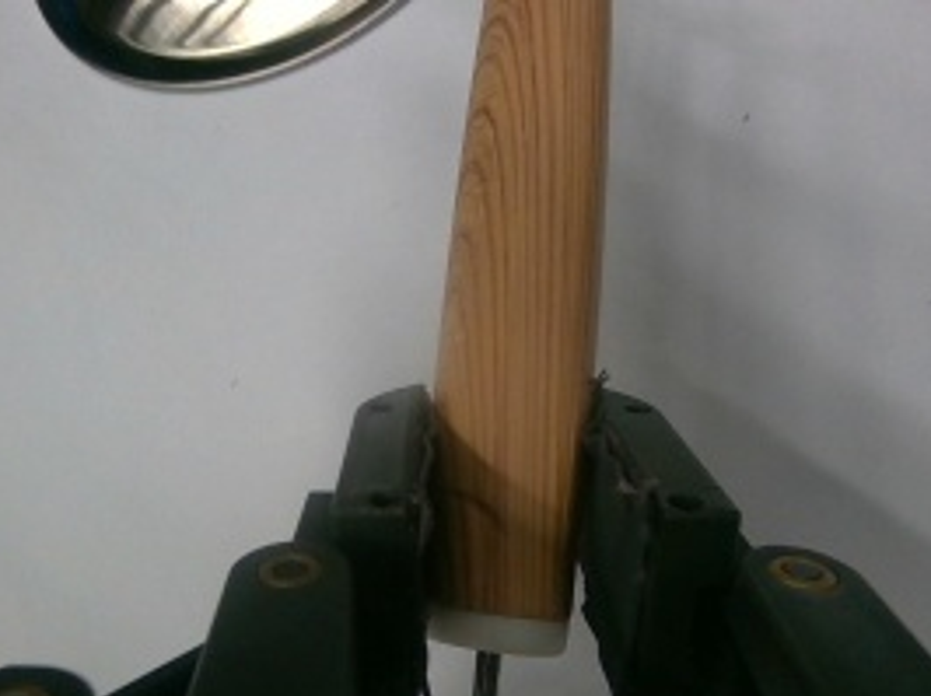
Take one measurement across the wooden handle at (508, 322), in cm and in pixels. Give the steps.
Real size ~ 2.0 cm
Edge pixels: (445, 316), (591, 330)
Size in the image = sqrt((591 - 445)**2 + (330 - 316)**2) = 147 px
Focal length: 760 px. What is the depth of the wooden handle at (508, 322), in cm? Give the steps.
Depth = focal length * real size / size in the image = 760 * 2.0 / 147 = 10.3 cm
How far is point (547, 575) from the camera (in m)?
0.093
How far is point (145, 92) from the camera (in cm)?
20.0
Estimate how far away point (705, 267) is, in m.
0.148
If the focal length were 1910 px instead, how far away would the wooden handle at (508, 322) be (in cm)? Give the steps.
Depth = focal length * real size / size in the image = 1910 * 2.0 / 147 = 26.0 cm
